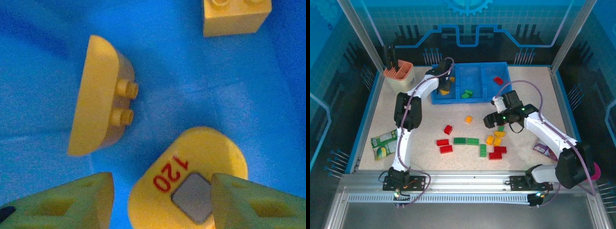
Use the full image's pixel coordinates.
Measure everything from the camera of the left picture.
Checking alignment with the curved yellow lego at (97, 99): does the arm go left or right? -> Left.
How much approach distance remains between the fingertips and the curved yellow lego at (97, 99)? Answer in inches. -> 1.4 in.
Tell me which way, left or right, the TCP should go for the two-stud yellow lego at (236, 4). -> Right.
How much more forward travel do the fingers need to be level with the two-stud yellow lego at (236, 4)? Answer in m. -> 0.054 m.
